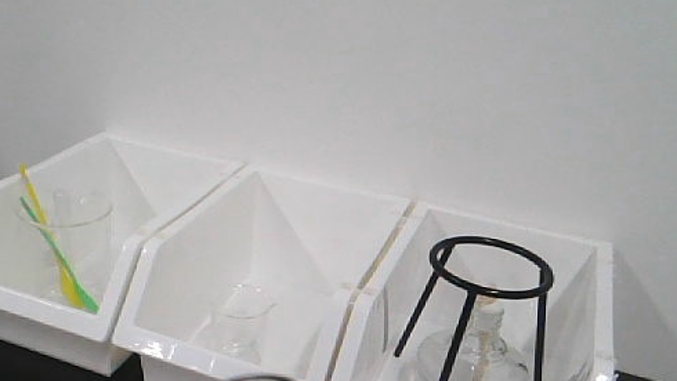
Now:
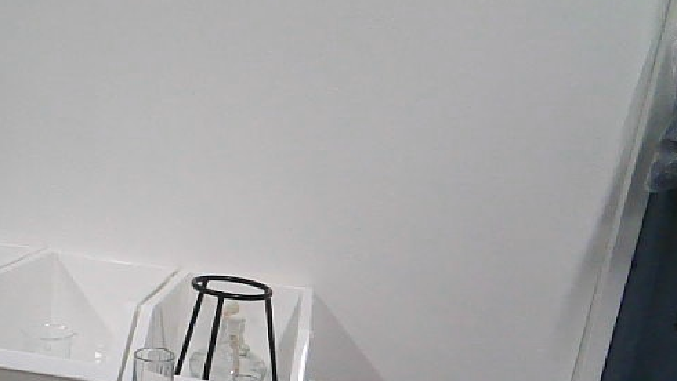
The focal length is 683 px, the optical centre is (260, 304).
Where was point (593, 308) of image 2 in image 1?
out of view
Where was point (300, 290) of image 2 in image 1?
[591, 247]
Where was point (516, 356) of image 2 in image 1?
out of view
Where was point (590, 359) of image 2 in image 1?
out of view
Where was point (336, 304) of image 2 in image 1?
[645, 266]
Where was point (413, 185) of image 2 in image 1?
out of view
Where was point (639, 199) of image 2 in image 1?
out of view
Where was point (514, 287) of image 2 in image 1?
out of view
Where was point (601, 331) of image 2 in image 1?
out of view
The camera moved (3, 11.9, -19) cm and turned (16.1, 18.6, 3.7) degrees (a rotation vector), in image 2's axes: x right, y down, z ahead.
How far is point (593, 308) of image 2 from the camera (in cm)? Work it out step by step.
Match in image 1: out of view, so can't triangulate
Estimated depth ≈ 76.2 cm
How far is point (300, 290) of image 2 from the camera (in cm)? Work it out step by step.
Match in image 1: (591, 247)
Lens distortion: small
Without the rotation = (591, 247) rotated by (-16.1, -18.6, -3.7) degrees = (350, 426)
Shift in y = 426 - 290 = 136 px
Pixels from centre = 426 - 304 = 122 px
Depth = (focal length · move down - pixels from centre · move ahead) / shift = (683 · 11.9 - 122 · (-19)) / 136 = (8127.7 - (-2318)) / 136 = 10445.7 / 136 = 76.8 cm
